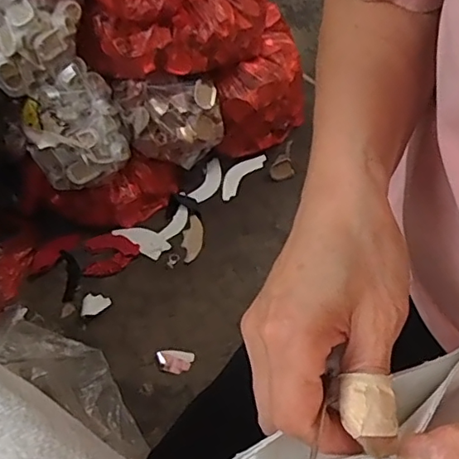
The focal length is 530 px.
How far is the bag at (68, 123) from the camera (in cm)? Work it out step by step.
Opposite edges: (43, 84), (110, 177)
Actual span: about 20.9 cm
Apparent span = sqrt((110 - 43)^2 + (177 - 84)^2) = 115 px
Depth = focal length * actual span / apparent span = 530 * 20.9 / 115 = 96.3 cm
